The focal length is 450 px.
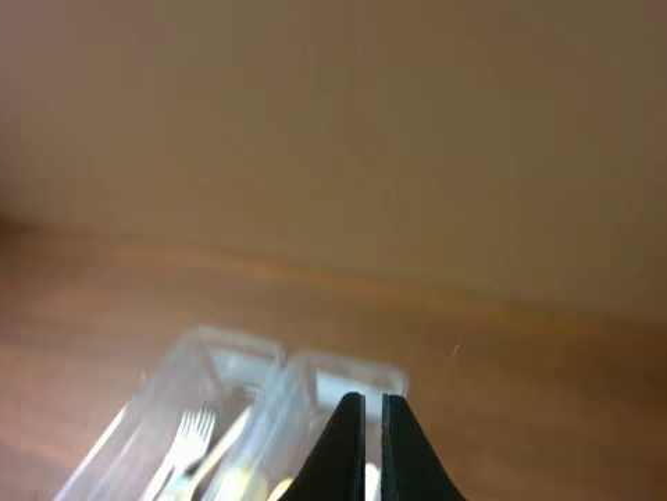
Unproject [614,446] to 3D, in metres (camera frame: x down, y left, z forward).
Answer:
(0.212, -0.305, 0.460)

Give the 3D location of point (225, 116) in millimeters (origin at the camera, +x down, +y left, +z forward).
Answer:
(-179, 142, 613)

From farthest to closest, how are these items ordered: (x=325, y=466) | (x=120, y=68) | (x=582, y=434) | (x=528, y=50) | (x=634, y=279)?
(x=120, y=68) → (x=634, y=279) → (x=582, y=434) → (x=528, y=50) → (x=325, y=466)

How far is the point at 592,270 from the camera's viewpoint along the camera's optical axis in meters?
0.549

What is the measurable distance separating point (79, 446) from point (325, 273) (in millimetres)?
385

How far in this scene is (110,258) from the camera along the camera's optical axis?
82.4 centimetres

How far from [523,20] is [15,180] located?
923mm

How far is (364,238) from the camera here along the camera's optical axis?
2.174 feet

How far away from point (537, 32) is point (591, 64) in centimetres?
6.0

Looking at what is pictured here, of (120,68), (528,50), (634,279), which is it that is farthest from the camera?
(120,68)

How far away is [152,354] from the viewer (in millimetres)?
643

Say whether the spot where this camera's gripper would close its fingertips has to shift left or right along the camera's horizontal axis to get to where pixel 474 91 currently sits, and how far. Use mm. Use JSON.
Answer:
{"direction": "right", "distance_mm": 141}

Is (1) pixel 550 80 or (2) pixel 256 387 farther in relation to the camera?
(2) pixel 256 387

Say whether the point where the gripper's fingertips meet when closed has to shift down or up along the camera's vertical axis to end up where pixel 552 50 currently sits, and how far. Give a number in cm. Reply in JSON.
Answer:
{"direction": "up", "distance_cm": 22.5}

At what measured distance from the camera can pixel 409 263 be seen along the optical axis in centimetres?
66.1

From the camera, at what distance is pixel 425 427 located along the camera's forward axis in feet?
1.664

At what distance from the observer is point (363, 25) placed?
0.466 metres

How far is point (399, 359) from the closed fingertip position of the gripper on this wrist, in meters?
0.505

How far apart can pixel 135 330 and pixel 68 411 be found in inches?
5.21

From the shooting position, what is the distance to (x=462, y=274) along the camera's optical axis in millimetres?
636

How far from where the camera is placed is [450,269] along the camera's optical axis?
638 millimetres

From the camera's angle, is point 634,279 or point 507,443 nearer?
point 507,443

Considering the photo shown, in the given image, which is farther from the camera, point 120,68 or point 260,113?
point 120,68

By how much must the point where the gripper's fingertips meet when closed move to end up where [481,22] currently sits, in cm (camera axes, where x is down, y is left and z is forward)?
(-25.3, -13.4, 32.5)

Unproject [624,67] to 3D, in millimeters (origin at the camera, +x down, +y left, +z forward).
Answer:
(-171, -272, 395)

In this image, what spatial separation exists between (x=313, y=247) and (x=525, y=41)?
418 millimetres

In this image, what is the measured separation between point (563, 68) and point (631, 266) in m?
0.266
